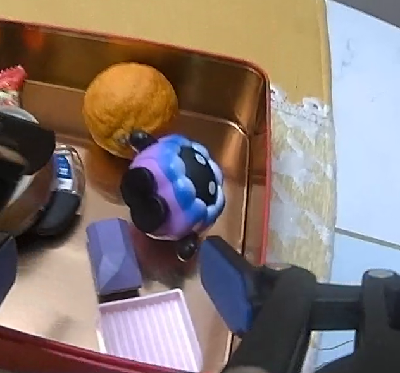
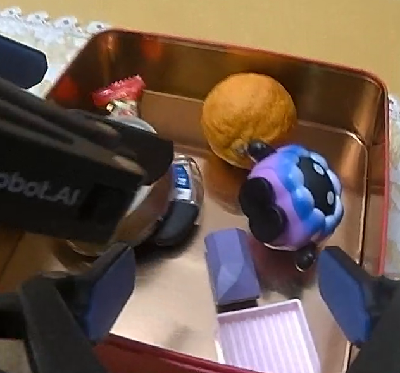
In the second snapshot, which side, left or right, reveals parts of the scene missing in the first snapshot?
left

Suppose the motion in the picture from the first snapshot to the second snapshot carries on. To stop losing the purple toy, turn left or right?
right

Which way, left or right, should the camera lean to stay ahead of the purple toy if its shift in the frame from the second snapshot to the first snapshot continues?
left

